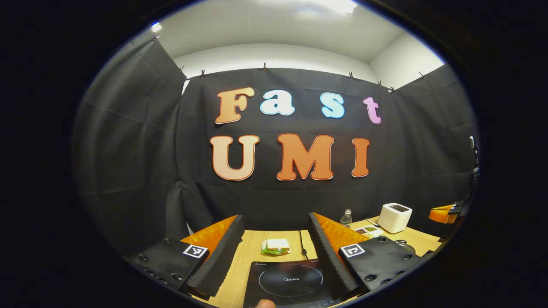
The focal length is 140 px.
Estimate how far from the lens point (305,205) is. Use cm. 80.7 centimeters
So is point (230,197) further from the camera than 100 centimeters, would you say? no
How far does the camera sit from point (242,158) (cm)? 81.9 centimeters
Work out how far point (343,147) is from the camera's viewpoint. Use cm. 82.7 centimeters
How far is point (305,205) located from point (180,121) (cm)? 110.7 centimeters
